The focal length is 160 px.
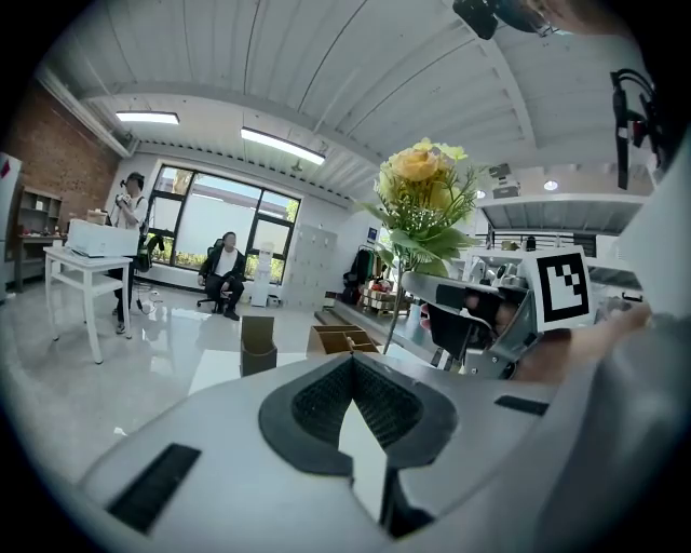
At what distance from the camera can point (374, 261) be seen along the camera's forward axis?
4124 millimetres

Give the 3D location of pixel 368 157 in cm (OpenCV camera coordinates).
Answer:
(28.9, -168.6, 203.5)

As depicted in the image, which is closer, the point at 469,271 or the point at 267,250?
the point at 469,271

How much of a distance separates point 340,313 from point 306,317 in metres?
0.738

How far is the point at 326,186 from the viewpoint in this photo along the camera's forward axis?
3.489 m

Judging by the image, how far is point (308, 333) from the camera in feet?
7.715

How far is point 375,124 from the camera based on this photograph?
1.554 meters

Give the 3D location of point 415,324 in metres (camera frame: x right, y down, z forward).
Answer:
(1.330, 1.009, 3.040)

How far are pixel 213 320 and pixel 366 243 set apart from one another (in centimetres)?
391.5

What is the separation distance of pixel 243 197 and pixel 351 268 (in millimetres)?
3100

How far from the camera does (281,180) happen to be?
3.105 m

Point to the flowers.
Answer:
(423, 184)

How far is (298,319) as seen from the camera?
2796mm

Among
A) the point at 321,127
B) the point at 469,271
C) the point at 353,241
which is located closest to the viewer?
the point at 469,271

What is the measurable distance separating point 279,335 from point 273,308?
3.793ft

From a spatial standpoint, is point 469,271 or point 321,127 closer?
point 469,271

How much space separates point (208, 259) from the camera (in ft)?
6.770

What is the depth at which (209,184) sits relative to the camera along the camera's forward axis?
2.648m
